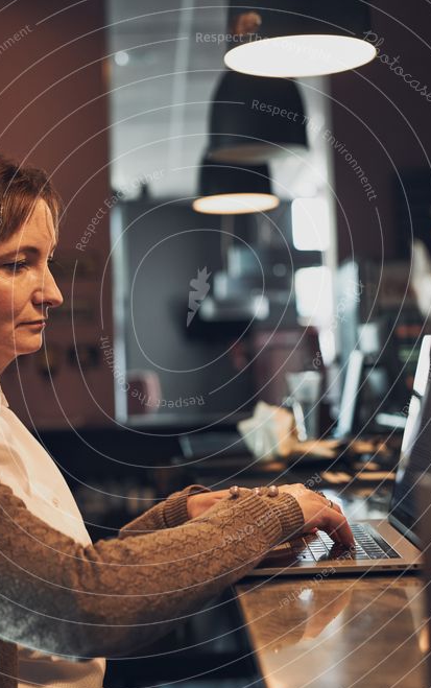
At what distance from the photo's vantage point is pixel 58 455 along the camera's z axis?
3.75 m

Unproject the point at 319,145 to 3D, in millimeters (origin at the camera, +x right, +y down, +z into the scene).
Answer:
(808, -1537, 6889)

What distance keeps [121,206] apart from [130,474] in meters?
4.32

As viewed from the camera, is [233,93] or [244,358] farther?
[244,358]

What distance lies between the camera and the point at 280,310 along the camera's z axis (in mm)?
8149

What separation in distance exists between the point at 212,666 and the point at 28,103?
103 inches

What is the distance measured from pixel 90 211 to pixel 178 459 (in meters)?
2.07

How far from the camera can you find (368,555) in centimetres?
115

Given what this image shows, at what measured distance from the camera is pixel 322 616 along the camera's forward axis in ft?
3.08

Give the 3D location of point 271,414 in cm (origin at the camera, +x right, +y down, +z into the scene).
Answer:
(14, 18, 227)

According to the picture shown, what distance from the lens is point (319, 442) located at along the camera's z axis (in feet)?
7.13

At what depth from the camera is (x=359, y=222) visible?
13.7 feet

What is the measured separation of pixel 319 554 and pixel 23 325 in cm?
48

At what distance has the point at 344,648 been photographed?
0.84 meters

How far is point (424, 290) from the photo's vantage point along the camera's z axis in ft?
12.6

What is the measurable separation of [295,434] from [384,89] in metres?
2.31

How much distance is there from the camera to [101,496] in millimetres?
3832

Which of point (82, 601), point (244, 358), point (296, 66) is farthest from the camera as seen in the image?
point (244, 358)

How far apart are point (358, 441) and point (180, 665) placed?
0.83m

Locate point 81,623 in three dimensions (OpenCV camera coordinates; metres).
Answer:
(-0.12, 0.26, 0.82)

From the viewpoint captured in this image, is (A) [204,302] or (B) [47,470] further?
(A) [204,302]

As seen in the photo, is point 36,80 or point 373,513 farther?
point 36,80

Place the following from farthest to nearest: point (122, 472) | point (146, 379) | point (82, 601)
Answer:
point (146, 379), point (122, 472), point (82, 601)
